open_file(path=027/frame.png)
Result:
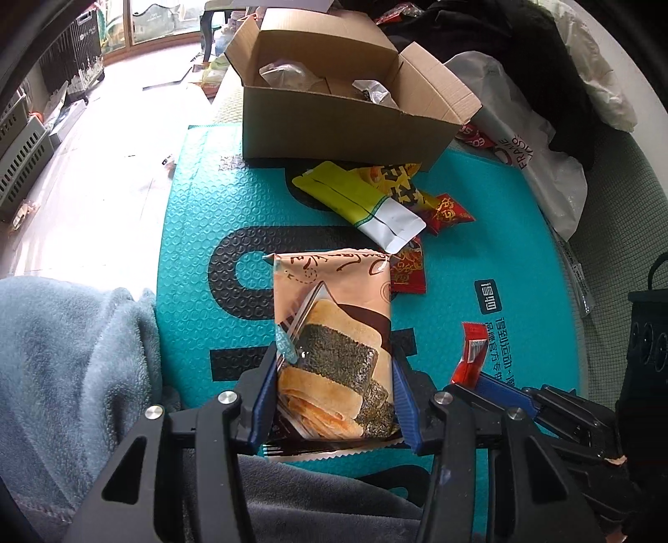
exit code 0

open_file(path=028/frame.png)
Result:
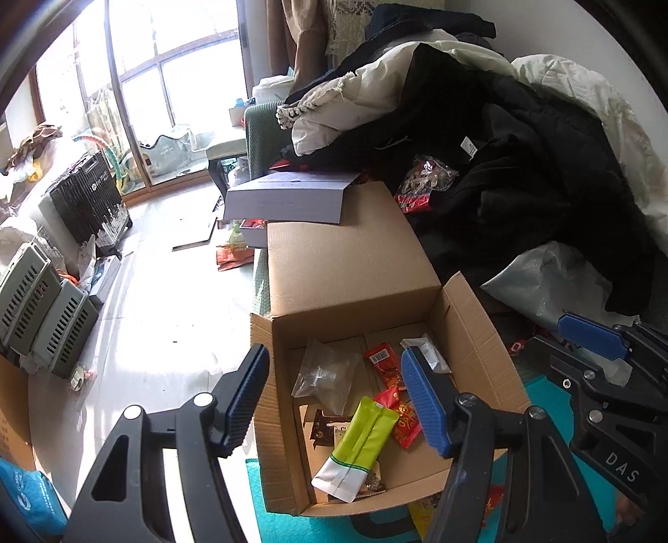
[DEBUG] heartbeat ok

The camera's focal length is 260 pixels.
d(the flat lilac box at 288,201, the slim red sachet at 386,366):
11.8 inches
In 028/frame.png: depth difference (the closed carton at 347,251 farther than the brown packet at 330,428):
3.5 inches
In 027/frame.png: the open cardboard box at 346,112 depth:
7.6 inches
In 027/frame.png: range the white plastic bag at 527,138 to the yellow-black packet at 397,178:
16.6 inches
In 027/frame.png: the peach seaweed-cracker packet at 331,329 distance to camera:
4.3 inches
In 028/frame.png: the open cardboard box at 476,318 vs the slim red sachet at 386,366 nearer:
The open cardboard box
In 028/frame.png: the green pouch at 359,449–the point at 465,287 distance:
9.1 inches
